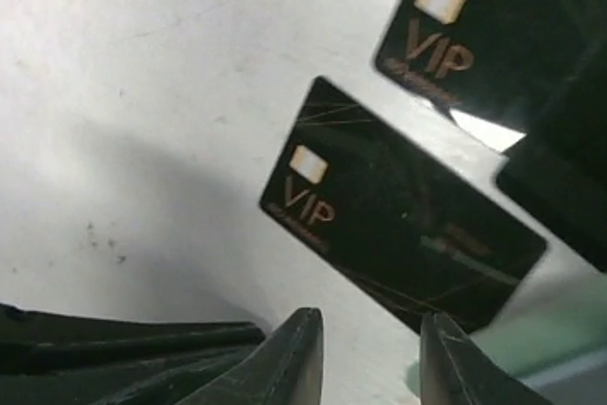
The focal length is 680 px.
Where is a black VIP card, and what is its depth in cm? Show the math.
Pixel: (383, 212)
Edge pixels: (288, 142), (503, 303)
Size in pixels = sqrt((503 - 288)^2 + (303 - 142)^2) = 269 px
True size: about 8.4 cm
Depth = focal length * true size / size in pixels = 680 * 8.4 / 269 = 21.2 cm
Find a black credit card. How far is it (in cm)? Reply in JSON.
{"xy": [501, 11], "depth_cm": 17.0}
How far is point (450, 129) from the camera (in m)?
0.188
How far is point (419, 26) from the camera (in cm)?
18.2
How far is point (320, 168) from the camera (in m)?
0.212
